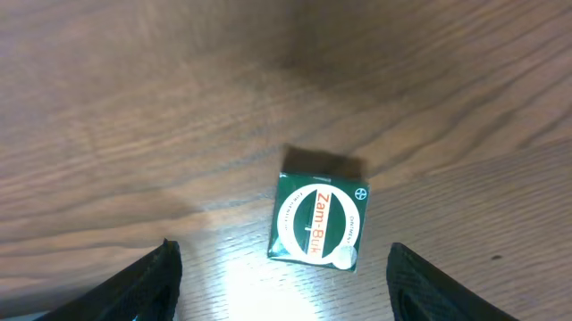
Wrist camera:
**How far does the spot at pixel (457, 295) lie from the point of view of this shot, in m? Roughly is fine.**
Approx. 0.06 m

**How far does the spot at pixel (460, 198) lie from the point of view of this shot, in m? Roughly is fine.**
Approx. 0.22 m

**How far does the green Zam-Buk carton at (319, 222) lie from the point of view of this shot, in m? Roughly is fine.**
Approx. 0.20 m

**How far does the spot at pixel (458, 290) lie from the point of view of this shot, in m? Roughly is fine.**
Approx. 0.06 m

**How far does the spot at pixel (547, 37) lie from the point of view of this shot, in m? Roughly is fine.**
Approx. 0.21 m

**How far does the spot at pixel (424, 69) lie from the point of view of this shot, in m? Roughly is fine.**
Approx. 0.22 m

